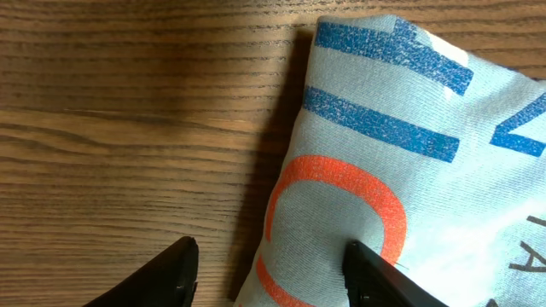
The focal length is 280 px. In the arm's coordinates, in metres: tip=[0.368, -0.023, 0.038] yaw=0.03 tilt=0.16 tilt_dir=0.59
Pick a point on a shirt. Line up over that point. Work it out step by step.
Shirt: pixel (409, 162)
Going straight down, the gripper lands at: (268, 236)
Gap right in the picture ≈ 0.051 m
Gap up in the picture ≈ 0.027 m
Picture right, in the arm's axes = (cos(yaw), sin(yaw)) = (cos(0.03), sin(0.03)) = (1.000, 0.030)
Picture up, in the arm's axes = (-sin(yaw), cos(yaw)) = (-0.030, 1.000)
Move = gap right × picture right + gap up × picture up = 0.051 × (1.000, 0.030) + 0.027 × (-0.030, 1.000) = (0.050, 0.029) m
Goal = tip + move = (0.368, -0.023) + (0.050, 0.029) = (0.418, 0.006) m
Distance to move = √(0.050² + 0.029²) = 0.058 m
Lined up before moving (within 0.02 m)? 0.058 ≥ 0.02, so no
